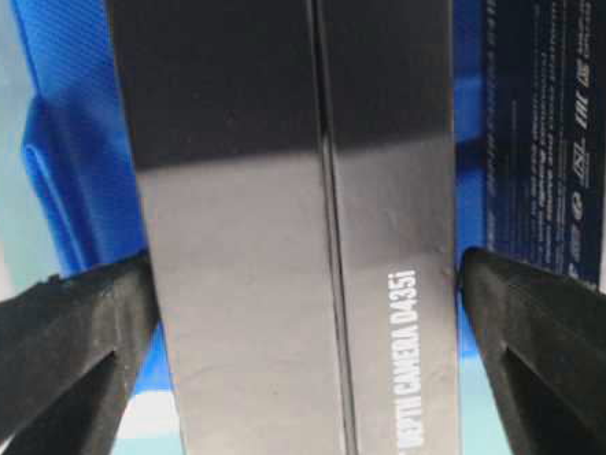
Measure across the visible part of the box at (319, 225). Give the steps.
Physical span ≈ 5.2 cm
Opposite edges: (147, 229), (455, 222)
Apparent span = √((455 − 147)² + (229 − 222)²) = 308 px
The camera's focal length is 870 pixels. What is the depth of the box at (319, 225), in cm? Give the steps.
Depth = focal length × physical span ÷ apparent span = 870 × 5.2 ÷ 308 = 14.7 cm
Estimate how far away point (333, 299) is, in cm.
15.3
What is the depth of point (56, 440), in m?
0.13
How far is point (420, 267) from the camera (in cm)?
15.1
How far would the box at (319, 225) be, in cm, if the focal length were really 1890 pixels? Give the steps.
Depth = focal length × physical span ÷ apparent span = 1890 × 5.2 ÷ 308 = 31.9 cm
